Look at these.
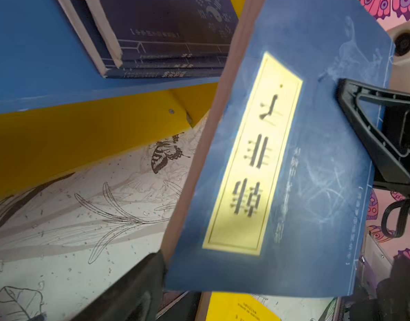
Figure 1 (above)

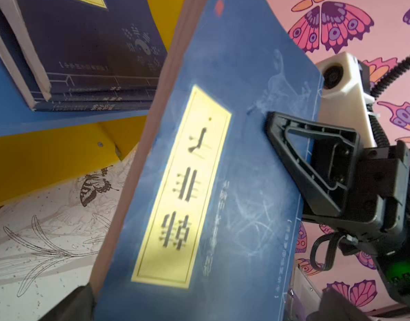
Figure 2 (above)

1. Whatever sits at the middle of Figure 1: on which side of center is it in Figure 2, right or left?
left
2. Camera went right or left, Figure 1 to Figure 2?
right
